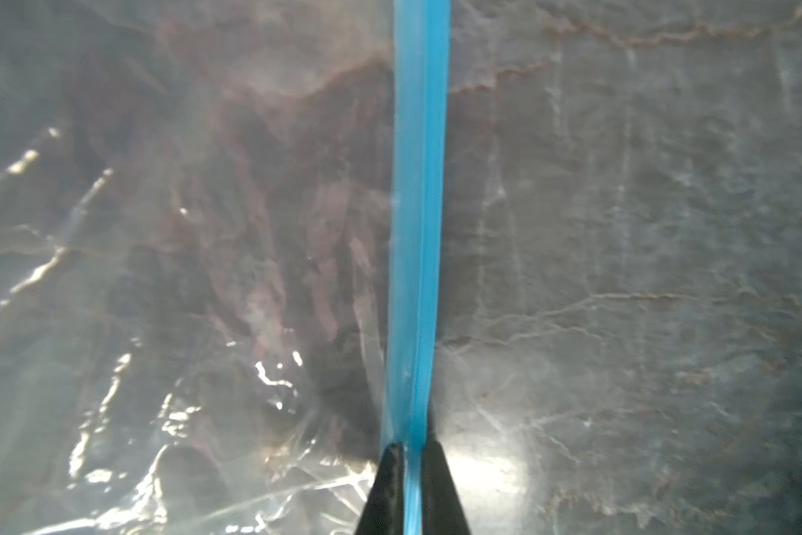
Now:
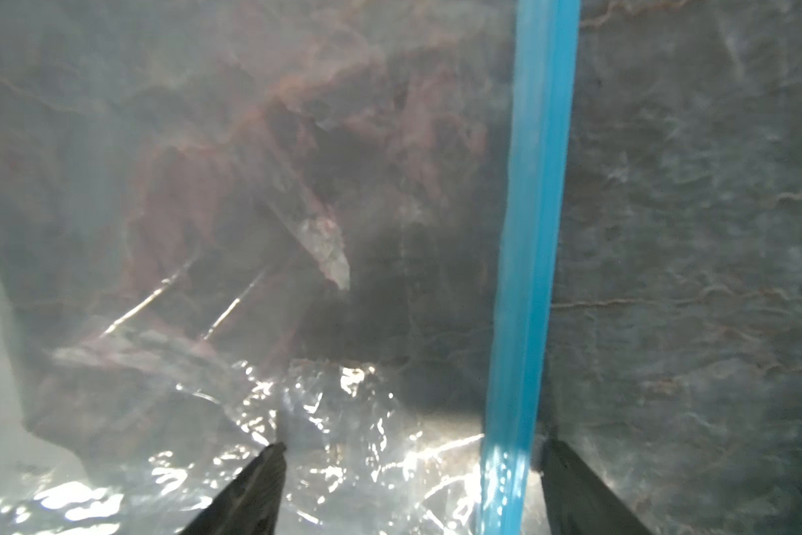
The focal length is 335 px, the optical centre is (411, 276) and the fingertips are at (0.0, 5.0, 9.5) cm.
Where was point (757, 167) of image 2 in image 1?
[790, 187]
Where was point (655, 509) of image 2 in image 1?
[673, 492]
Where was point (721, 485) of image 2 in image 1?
[728, 470]
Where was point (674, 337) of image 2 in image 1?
[708, 332]
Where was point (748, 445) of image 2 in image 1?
[753, 433]
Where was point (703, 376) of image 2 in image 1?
[727, 369]
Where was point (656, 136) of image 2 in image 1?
[717, 148]
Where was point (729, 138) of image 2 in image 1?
[773, 159]
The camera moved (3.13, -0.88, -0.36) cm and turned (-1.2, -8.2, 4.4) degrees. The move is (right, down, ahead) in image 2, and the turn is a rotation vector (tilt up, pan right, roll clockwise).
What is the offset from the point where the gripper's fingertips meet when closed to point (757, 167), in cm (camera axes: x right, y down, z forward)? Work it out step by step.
Match in image 1: (790, 187)
Lens distortion: small
Corrected for the turn = (790, 187) rotated by (1.2, 8.2, -4.4) degrees = (914, 123)
Disparity in x = 914 - 757 = 157 px
Pixels from centre = 914 - 411 = 503 px
Depth = (focal length · move right - pixels from centre · move ahead) / disparity = (335 · 3.13 - 503 · (-0.36)) / 157 = (1048.55 - (-181.08)) / 157 = 1229.63 / 157 = 7.8 cm
Right of the camera = (x - centre x) · depth / focal length = (757 - 411) · 7.8 / 335 = 8.1 cm
Down from the camera = (y - centre y) · depth / focal length = (167 - 276) · 7.8 / 335 = -2.5 cm
From the fingertips = (right, down, depth) - fingertips = (8.1, -2.5, 7.8) - (0.0, 5.0, 9.5) = (8.1, -7.5, -1.7) cm
Between the fingers? no
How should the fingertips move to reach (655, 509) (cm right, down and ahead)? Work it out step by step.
Match in image 1: (673, 492)
Lens distortion: small
Corrected for the turn = (673, 492) rotated by (1.2, 8.2, -4.4) degrees = (775, 487)
Disparity in x = 775 - 655 = 120 px
Pixels from centre = 775 - 411 = 364 px
Depth = (focal length · move right - pixels from centre · move ahead) / disparity = (335 · 3.13 - 364 · (-0.36)) / 120 = (1048.55 - (-131.04)) / 120 = 1179.59 / 120 = 9.8 cm
Right of the camera ≈ 7.2 cm
Down from the camera ≈ 6.4 cm
From the fingertips = (right, down, depth) - fingertips = (7.2, 6.4, 9.8) - (0.0, 5.0, 9.5) = (7.2, 1.4, 0.3) cm
Between the fingers? no
